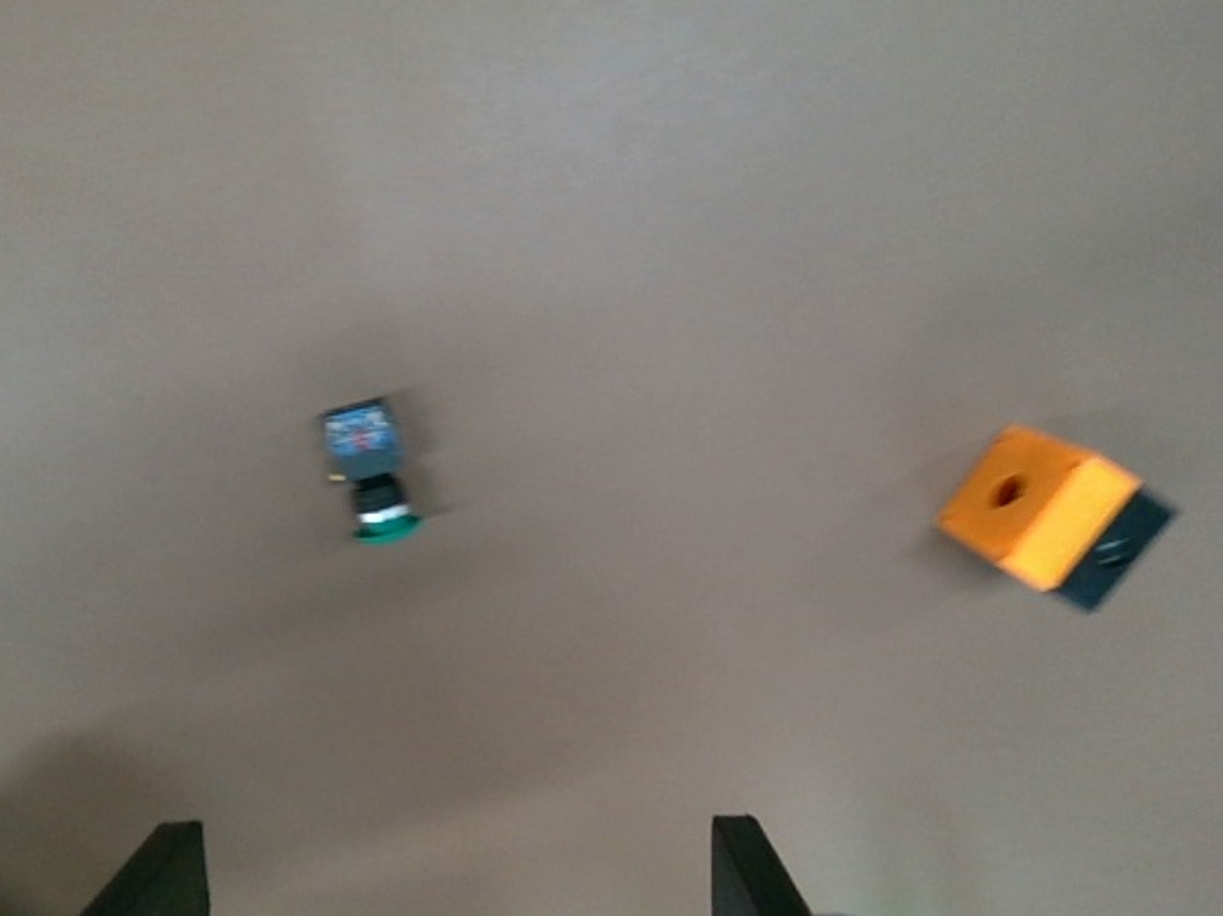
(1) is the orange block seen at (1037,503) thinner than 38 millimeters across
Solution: no
